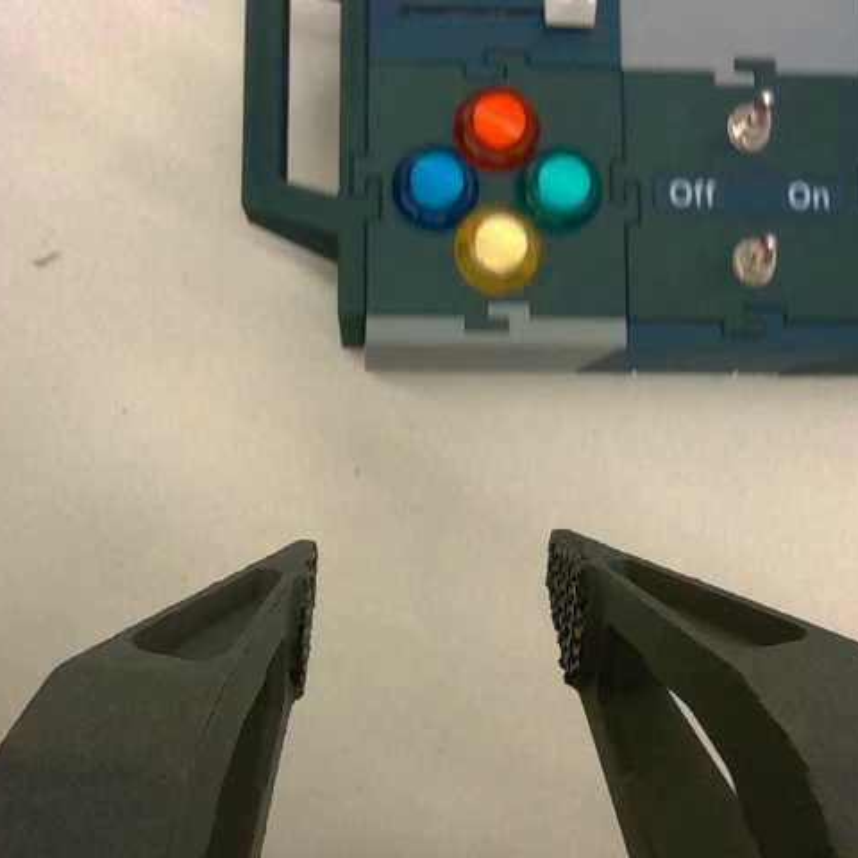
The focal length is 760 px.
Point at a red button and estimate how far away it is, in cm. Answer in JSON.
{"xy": [501, 122], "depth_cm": 28.2}
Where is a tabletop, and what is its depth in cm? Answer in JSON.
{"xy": [176, 449], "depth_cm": 36.4}
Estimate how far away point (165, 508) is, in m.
0.362
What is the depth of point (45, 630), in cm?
35.7
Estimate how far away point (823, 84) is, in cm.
29.7
